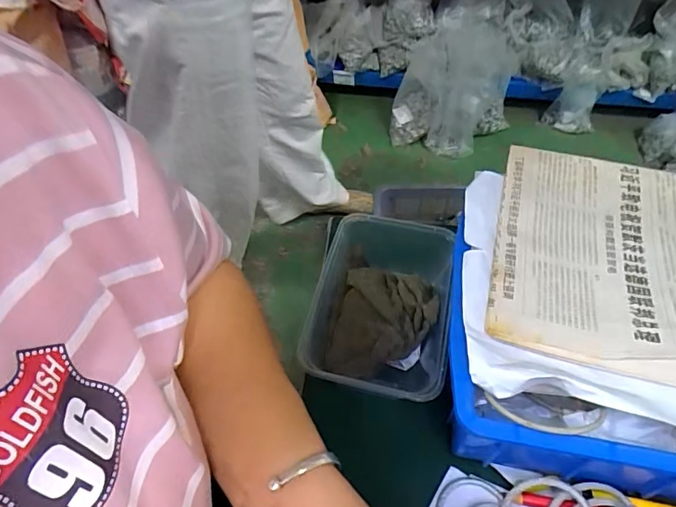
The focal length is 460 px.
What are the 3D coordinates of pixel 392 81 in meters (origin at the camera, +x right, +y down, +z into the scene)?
(0.223, -0.701, 1.877)

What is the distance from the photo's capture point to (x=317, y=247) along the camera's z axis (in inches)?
57.64

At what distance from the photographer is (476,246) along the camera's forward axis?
0.36 metres

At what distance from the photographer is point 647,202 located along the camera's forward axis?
0.38 m

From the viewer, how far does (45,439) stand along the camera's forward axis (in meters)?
0.16

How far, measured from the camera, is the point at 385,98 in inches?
76.20

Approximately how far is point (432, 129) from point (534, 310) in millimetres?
1518

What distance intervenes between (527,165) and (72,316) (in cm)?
36.1

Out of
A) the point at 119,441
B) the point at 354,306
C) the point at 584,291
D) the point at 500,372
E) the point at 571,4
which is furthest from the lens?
the point at 571,4

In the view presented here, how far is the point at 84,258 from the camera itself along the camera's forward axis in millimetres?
193

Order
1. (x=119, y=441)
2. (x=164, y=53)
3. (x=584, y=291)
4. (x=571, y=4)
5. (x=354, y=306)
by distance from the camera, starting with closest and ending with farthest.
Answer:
(x=119, y=441)
(x=584, y=291)
(x=354, y=306)
(x=164, y=53)
(x=571, y=4)

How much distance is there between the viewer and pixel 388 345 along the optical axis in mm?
346

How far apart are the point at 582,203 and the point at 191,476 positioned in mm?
346

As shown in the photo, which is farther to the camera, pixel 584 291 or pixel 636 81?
pixel 636 81

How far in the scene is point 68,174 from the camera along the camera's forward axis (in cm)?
18.8

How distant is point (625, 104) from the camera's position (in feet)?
5.34

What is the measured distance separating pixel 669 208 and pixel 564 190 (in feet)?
0.27

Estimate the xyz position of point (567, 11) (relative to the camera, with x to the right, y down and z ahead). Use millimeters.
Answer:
(766, -804, 1536)

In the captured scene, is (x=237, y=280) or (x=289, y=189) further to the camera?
(x=289, y=189)

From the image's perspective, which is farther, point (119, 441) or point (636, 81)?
point (636, 81)

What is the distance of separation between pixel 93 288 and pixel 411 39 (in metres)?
1.95

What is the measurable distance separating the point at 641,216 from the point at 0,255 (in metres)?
0.42

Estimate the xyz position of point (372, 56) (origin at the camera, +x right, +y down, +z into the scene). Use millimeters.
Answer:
(136, -785, 1837)
